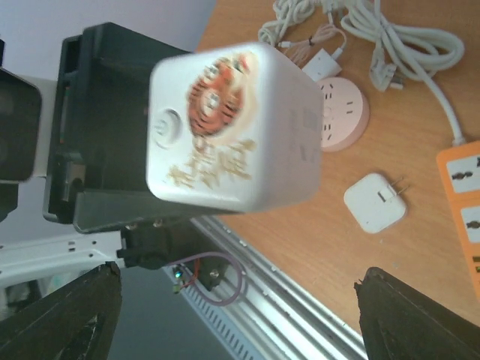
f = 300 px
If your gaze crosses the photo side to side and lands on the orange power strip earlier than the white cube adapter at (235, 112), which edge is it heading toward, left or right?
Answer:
left
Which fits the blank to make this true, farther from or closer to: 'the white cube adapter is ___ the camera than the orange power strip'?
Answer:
closer to
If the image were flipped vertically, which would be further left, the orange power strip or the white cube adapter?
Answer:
the white cube adapter
